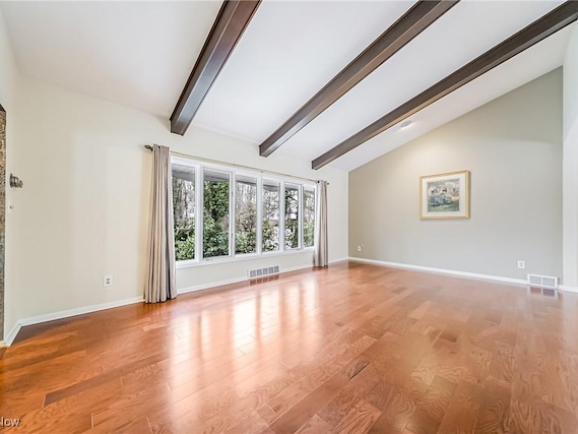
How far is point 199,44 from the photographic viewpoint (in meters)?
2.43

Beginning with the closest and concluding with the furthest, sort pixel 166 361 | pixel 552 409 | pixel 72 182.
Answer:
pixel 552 409
pixel 166 361
pixel 72 182

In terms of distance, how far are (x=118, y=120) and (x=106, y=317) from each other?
2.43m

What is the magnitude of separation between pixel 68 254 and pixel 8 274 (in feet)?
1.83

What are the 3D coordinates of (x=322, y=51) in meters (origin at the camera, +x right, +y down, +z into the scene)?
(0.39, -1.93, 2.75)

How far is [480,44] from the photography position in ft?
10.1

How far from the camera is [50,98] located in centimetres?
262

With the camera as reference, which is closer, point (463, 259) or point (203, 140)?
point (203, 140)

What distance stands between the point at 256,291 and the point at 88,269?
2.17 meters

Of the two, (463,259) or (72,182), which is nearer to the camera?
(72,182)

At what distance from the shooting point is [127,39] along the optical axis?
227 cm

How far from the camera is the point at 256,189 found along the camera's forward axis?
15.5ft

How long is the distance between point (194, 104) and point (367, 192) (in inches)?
186

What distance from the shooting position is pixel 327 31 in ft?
8.28

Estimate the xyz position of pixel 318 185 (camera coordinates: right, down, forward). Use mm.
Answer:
(717, -772, 5791)

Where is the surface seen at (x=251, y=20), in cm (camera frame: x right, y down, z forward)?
(-36, -189, 227)

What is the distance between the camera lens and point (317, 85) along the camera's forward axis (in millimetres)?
3285

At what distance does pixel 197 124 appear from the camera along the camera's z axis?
373 cm

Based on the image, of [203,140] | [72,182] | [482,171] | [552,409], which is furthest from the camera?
[482,171]

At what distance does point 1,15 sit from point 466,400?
14.5 feet

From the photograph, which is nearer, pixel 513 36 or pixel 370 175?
pixel 513 36

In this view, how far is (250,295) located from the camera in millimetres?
3537

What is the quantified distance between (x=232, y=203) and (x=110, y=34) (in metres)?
2.64
